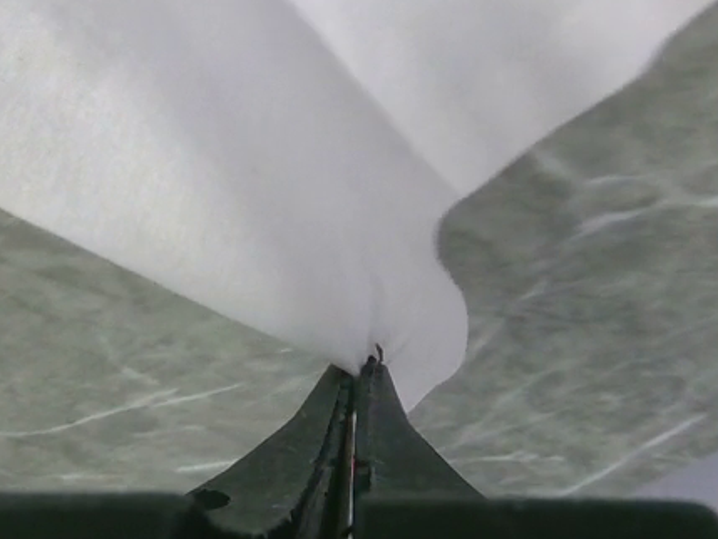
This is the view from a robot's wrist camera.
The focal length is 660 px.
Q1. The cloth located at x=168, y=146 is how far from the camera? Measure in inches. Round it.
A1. 6 inches.

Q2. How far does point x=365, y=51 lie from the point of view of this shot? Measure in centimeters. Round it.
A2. 16 centimeters.

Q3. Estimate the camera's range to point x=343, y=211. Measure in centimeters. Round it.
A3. 18 centimeters.

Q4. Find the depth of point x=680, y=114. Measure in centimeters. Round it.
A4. 18 centimeters.

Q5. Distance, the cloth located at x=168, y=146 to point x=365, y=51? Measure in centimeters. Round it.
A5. 5 centimeters.

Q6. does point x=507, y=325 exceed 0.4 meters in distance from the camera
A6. Nope.

